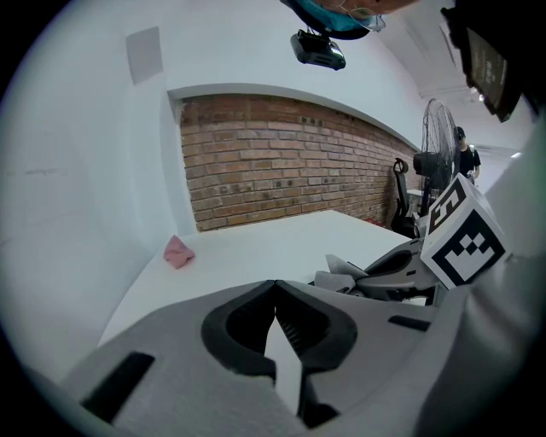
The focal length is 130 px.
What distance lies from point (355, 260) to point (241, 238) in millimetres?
345

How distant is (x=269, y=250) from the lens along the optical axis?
349 mm

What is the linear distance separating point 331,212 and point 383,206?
115.3cm

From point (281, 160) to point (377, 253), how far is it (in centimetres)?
66.9

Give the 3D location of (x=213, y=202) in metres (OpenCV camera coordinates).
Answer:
(-0.322, -0.087, 0.667)

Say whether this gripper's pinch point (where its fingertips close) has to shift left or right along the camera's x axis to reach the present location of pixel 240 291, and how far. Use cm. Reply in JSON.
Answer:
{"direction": "left", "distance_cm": 3.1}

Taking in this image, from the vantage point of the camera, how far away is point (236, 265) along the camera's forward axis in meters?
0.296

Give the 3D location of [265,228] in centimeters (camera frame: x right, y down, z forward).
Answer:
(-2.6, 3.9, 49.9)

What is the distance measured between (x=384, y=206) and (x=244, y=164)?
157.1 cm

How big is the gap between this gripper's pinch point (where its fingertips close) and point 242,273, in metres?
0.184

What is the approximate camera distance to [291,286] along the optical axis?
0.092 metres

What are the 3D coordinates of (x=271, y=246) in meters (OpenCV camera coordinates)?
(-0.002, 0.081, 0.369)

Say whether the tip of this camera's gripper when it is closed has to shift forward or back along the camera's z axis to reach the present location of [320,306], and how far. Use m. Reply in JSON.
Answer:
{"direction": "back", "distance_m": 0.047}

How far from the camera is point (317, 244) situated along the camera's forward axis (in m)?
0.355

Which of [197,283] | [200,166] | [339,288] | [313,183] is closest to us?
[339,288]

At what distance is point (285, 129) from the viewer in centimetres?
68.4

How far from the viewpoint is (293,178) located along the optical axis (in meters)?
0.781

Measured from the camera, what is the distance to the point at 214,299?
7.2 cm

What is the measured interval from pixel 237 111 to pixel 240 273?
785 mm

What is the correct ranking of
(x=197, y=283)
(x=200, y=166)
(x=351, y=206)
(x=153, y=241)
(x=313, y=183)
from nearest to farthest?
(x=197, y=283)
(x=153, y=241)
(x=200, y=166)
(x=313, y=183)
(x=351, y=206)

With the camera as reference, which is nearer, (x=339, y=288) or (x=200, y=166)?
(x=339, y=288)

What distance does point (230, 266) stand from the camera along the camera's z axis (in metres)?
0.289

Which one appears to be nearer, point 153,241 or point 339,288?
point 339,288

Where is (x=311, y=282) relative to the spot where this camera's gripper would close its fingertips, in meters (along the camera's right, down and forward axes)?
(0.065, 0.067, 0.109)

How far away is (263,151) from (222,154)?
0.228m

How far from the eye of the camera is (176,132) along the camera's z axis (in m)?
0.484

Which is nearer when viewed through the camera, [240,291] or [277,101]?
[240,291]
